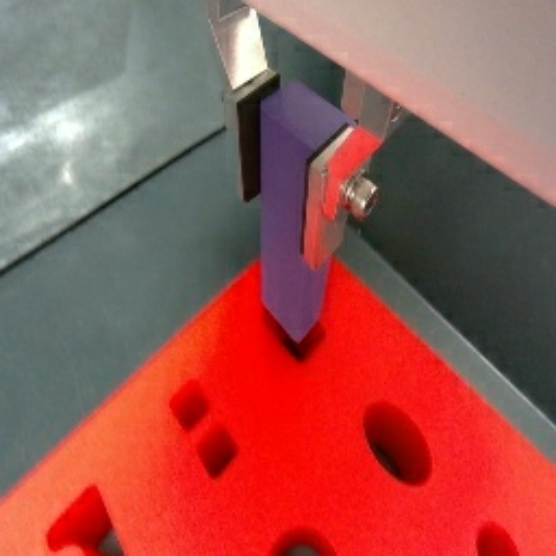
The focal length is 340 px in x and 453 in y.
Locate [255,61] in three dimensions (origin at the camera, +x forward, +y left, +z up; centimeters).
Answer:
(13.2, 0.6, 6.3)

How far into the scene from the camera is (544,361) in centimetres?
21.9

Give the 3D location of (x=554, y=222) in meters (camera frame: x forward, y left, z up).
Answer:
(0.195, -0.165, 0.024)

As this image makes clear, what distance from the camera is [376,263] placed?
0.29 metres

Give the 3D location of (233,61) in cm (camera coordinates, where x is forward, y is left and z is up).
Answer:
(12.7, 1.4, 6.1)

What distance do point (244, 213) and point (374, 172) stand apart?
0.12m

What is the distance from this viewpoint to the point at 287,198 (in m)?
0.15

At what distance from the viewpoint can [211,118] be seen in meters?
0.39

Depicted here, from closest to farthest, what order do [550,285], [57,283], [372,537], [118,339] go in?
1. [372,537]
2. [550,285]
3. [118,339]
4. [57,283]

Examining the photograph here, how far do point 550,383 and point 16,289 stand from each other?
16.58 inches

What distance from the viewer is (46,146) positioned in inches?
12.60

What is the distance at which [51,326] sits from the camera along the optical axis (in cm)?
28.0

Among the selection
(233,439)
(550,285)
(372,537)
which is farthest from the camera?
(550,285)

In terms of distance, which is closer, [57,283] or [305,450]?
[305,450]

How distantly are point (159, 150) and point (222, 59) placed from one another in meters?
0.26

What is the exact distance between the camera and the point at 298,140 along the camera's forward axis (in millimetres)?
124

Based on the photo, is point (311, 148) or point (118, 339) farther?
point (118, 339)

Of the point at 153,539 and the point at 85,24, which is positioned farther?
the point at 85,24

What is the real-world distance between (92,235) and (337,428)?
0.892ft

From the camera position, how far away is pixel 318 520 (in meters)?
0.16

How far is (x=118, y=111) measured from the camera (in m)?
0.35

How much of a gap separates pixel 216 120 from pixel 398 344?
0.29 meters

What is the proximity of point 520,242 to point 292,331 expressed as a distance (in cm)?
15.1
